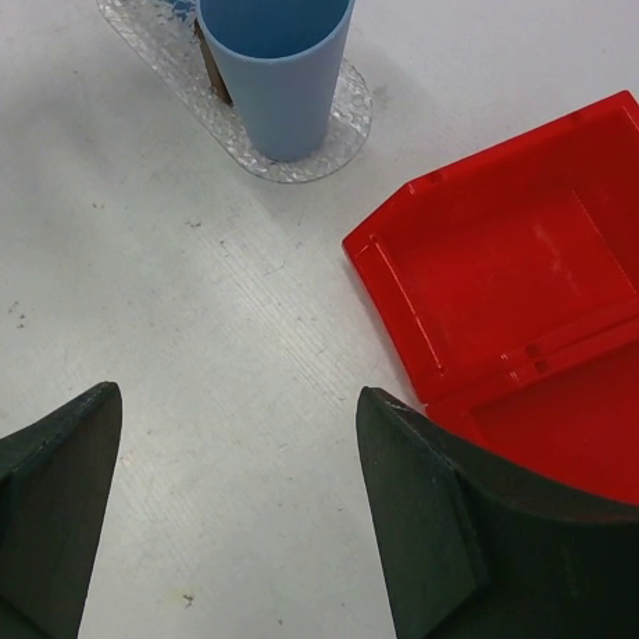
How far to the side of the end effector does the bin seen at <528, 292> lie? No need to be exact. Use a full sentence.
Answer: The lateral shift required before the jaws line up with the bin seen at <528, 292> is 8 in to the right.
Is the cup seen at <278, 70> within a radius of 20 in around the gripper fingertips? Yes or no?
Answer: yes
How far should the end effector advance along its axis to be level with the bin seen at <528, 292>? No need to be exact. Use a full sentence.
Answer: In the gripper's forward direction, the gap from the tips to the bin seen at <528, 292> measures 7 in.
